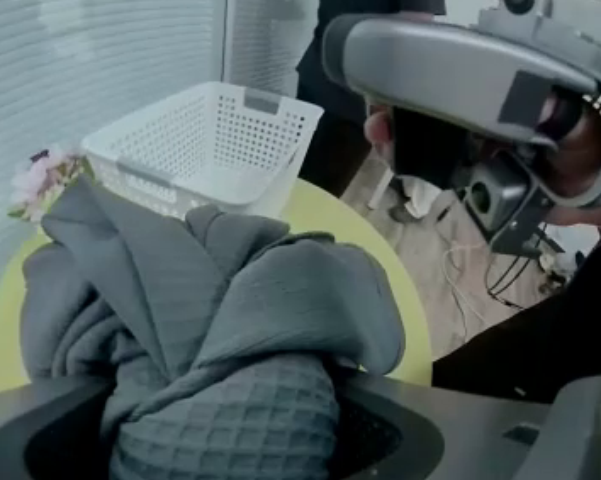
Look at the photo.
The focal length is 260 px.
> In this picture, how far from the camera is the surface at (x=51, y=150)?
The depth is 26.3 centimetres.
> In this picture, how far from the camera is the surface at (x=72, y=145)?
The depth is 38.5 centimetres.
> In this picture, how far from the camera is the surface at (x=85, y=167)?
The depth is 28.7 centimetres.
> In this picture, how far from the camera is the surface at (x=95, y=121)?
The depth is 41.7 centimetres.
